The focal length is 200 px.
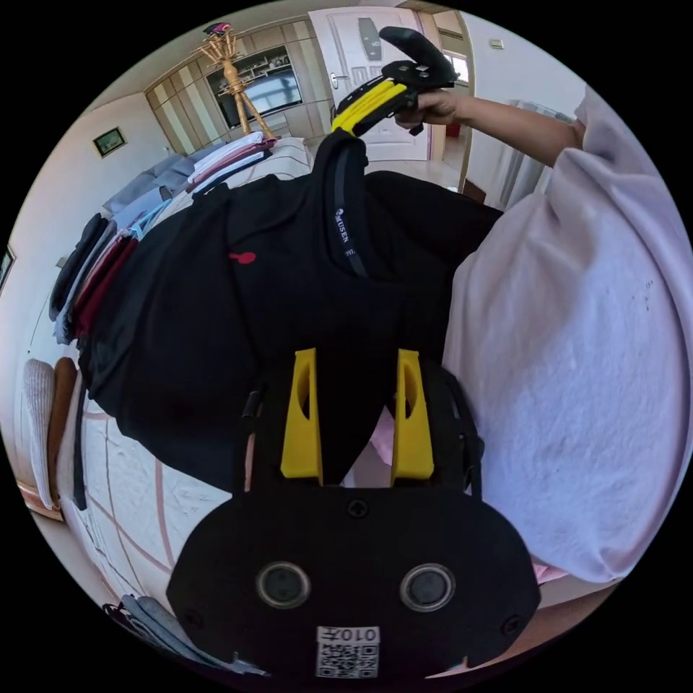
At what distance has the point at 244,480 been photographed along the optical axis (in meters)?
0.059

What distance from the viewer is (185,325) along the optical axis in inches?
6.94

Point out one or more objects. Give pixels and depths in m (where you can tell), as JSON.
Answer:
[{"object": "wooden coat stand", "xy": [234, 86]}, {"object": "door", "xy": [361, 58]}, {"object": "black long sleeve", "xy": [180, 310], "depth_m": 0.183}]

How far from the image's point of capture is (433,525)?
4.1cm

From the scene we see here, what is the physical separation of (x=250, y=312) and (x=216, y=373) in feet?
0.226

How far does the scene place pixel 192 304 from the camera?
187 millimetres

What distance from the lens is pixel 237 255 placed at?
0.219 m

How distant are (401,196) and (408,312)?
9.23 inches

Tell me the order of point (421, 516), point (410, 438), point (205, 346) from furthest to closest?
point (205, 346), point (410, 438), point (421, 516)

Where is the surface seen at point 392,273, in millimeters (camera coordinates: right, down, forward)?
(45, -83, 196)

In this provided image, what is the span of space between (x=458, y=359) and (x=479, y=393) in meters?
0.033

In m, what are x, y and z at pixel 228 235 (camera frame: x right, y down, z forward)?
(-0.176, -0.173, 0.235)

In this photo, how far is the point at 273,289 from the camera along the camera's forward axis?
197mm

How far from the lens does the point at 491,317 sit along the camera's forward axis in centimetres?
10.3

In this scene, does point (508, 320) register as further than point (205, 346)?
No

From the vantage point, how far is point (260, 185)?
0.305 meters

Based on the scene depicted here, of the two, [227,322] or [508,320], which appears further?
[227,322]

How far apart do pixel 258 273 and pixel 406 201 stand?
0.247 m
